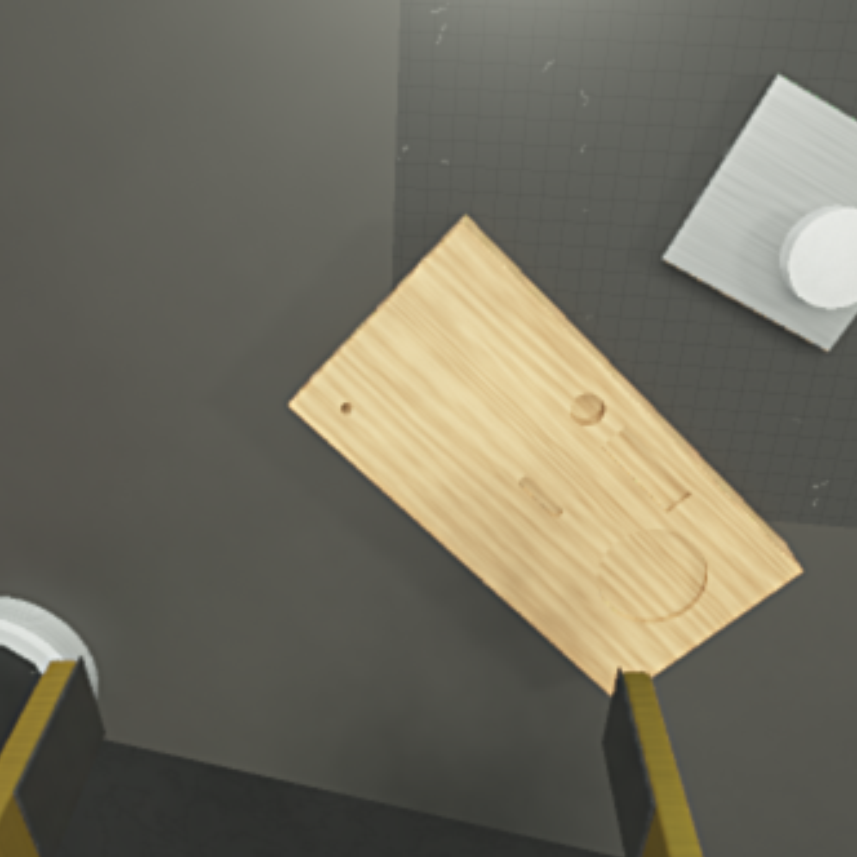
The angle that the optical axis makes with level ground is 69 degrees.
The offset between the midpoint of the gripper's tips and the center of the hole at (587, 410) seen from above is 60 millimeters.
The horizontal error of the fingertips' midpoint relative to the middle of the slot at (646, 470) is 95 millimeters.
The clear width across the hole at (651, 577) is 46 millimeters.
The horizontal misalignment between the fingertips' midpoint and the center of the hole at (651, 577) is 133 millimeters.
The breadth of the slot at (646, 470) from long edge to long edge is 13 millimeters.
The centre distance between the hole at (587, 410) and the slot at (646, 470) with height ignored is 36 millimeters.
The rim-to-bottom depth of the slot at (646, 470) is 3 millimeters.
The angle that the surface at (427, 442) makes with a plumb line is 90 degrees.
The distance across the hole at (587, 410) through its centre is 14 millimeters.
